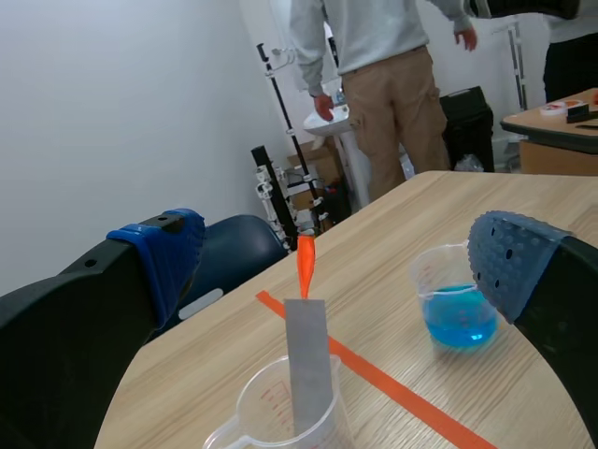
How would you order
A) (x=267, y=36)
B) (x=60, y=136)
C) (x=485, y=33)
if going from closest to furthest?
(x=60, y=136)
(x=485, y=33)
(x=267, y=36)

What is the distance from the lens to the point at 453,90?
7.778 ft

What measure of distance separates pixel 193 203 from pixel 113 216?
0.378 meters

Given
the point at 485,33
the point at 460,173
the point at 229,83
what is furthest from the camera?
the point at 485,33

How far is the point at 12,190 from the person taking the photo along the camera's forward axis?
3.321ft

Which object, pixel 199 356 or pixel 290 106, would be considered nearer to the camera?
pixel 199 356

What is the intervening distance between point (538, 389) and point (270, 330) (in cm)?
33.4

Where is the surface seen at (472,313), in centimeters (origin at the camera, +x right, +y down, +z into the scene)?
(17.1, 8.3, 36.7)

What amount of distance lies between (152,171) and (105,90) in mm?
315

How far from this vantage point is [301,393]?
33.9cm

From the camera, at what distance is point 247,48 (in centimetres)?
216.8

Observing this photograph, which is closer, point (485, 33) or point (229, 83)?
point (229, 83)

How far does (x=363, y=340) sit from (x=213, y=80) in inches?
67.00

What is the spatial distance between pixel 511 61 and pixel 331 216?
4.683 feet

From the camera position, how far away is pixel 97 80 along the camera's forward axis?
49.16 inches

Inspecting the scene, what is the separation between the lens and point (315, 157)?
2480mm

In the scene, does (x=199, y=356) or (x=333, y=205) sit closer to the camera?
(x=199, y=356)

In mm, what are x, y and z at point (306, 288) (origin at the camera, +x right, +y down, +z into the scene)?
(4, 52, 334)

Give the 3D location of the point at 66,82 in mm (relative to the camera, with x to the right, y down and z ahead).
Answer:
(-749, -473, 1157)

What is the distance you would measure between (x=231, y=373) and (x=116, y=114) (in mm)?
1156

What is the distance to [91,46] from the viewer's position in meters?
1.246

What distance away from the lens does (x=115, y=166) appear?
125.9cm

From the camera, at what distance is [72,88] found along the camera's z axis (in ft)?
3.837
